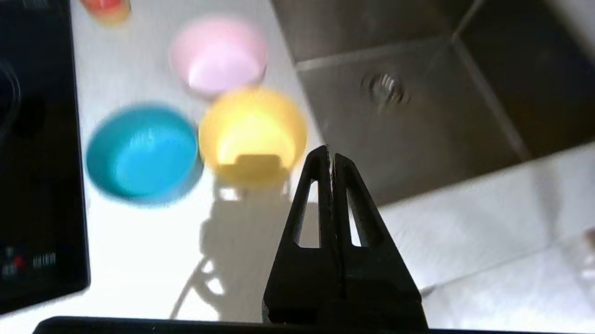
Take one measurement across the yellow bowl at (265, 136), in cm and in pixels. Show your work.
True size ≈ 12.6 cm
Endpoints: (199, 140), (307, 135)
Size in pixels = √((307 - 199)² + (140 - 135)²) = 108 px
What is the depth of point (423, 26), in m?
0.720
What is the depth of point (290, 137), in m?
0.386
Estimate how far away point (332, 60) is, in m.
0.716
